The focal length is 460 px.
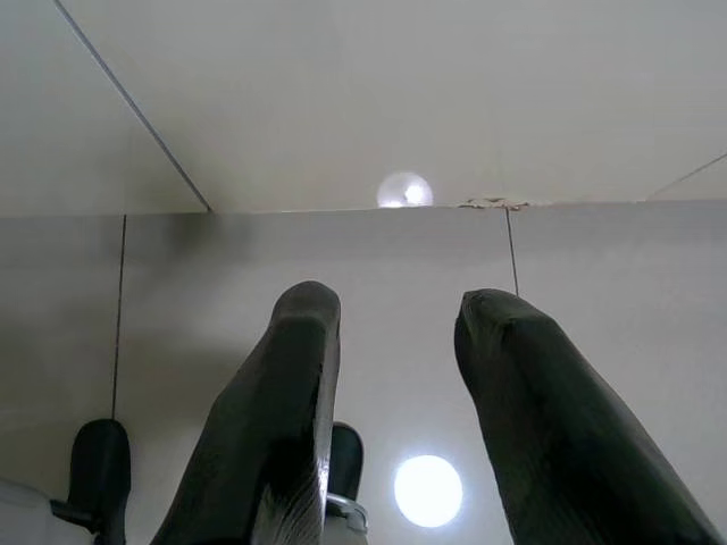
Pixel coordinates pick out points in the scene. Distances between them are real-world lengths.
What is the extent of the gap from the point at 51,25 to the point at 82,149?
0.171 metres

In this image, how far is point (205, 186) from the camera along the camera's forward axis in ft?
1.712

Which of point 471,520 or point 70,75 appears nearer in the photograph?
point 70,75

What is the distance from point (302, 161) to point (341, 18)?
0.677 feet

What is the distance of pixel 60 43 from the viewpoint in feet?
0.952

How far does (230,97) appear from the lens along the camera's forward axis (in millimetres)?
352

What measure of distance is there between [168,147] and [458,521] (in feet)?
1.945

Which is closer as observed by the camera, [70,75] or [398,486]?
[70,75]

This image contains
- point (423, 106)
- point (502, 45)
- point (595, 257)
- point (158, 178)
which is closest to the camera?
point (502, 45)

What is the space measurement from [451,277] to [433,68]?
397 millimetres

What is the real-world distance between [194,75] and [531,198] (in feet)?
1.575

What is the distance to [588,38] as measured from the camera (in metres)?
0.304

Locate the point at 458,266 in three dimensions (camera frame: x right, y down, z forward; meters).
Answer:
(0.145, -0.002, 0.685)

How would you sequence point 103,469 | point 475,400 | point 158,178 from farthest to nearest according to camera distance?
1. point 103,469
2. point 158,178
3. point 475,400

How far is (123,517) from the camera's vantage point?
23.94 inches

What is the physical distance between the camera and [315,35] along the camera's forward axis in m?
0.290

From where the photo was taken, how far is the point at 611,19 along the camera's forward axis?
0.289 meters

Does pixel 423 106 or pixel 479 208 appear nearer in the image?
pixel 423 106

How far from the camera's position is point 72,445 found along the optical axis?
0.616 metres

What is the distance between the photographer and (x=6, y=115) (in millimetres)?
364

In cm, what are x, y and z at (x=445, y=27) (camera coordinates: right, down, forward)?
(5.3, -15.3, 28.9)

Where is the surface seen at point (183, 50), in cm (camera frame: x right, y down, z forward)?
(-11.8, -14.4, 29.9)

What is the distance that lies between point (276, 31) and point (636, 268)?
63.4cm
